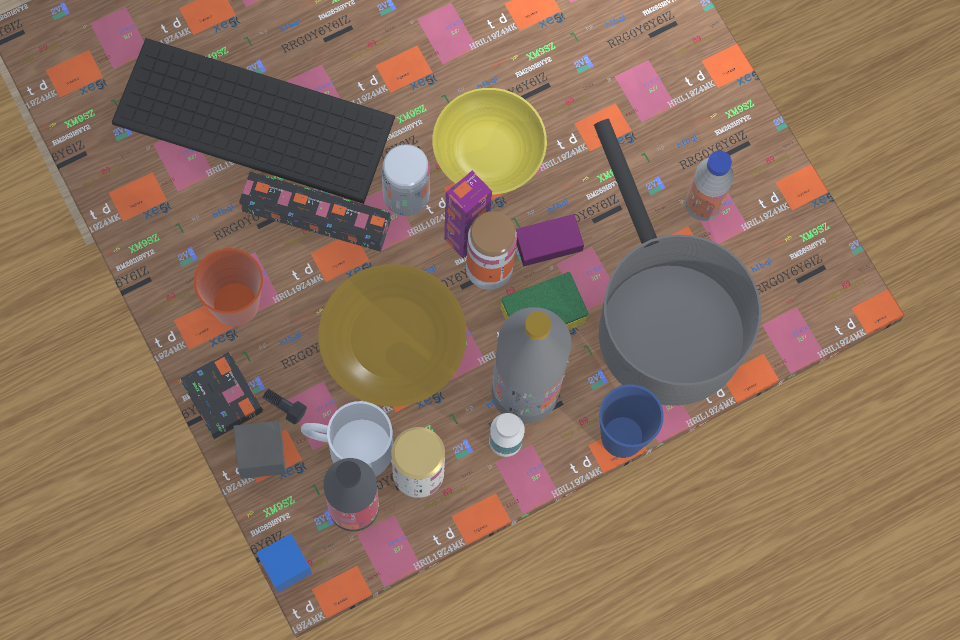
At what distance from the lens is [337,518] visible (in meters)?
2.52

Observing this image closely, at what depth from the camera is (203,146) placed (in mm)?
2707

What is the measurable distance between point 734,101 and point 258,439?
801mm

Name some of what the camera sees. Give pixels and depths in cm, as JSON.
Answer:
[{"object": "bolt", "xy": [286, 406], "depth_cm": 260.2}, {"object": "cup", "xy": [629, 420], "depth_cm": 262.6}]

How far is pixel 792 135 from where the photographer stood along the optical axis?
9.022 feet

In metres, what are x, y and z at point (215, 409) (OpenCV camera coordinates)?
(-0.339, 0.115, 2.591)

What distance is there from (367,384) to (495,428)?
190 millimetres

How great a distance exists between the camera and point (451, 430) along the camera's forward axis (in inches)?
103.14

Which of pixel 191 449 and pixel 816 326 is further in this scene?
pixel 191 449

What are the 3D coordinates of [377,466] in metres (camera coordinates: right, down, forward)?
(-0.130, 0.185, 2.551)

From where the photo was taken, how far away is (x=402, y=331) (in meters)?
2.65

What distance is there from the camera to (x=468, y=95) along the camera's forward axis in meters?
2.72

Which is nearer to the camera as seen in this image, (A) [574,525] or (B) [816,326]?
(B) [816,326]

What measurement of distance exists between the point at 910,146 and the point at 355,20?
54.76 inches

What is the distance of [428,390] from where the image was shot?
261.6cm

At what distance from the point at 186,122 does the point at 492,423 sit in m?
0.59

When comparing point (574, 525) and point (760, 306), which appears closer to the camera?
point (760, 306)

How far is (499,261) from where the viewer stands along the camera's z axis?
8.398ft
